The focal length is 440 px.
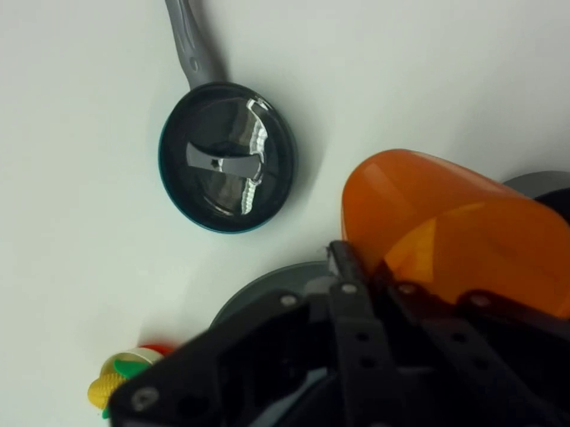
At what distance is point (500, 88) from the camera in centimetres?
30.3

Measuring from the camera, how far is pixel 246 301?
1.218 ft

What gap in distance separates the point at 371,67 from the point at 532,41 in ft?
0.337

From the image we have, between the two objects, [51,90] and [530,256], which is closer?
[530,256]

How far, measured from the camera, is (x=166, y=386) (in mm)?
88

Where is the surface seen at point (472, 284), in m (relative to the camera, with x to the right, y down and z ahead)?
(0.064, 0.025, 0.152)

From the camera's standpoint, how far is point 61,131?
0.404 meters

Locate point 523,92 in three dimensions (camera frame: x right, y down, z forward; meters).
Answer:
(0.160, -0.082, 0.300)

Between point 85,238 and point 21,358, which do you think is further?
point 21,358

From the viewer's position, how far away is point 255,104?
1.057 ft

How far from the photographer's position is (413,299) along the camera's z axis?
12.4 cm

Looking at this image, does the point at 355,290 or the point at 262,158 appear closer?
the point at 355,290

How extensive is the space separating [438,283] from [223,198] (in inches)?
9.08

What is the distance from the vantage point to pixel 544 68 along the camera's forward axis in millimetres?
293

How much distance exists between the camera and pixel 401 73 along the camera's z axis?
317mm

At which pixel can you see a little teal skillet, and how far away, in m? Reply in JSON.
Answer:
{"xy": [198, 119], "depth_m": 0.339}

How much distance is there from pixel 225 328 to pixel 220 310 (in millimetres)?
278

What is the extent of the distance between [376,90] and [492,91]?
7.7 cm
